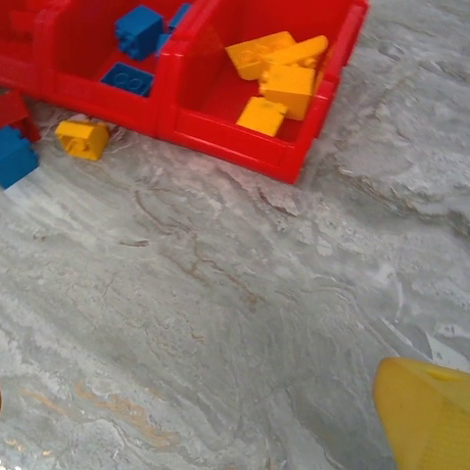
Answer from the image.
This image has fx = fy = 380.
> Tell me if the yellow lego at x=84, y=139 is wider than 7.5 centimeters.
no
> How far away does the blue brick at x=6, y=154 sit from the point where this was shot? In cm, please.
32.1 centimeters
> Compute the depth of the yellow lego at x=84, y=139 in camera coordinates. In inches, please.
13.0 inches
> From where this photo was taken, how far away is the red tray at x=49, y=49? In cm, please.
32.4 centimeters
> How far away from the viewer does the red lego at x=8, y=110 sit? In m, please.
0.343 meters
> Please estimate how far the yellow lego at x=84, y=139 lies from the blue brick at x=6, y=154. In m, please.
0.066 meters
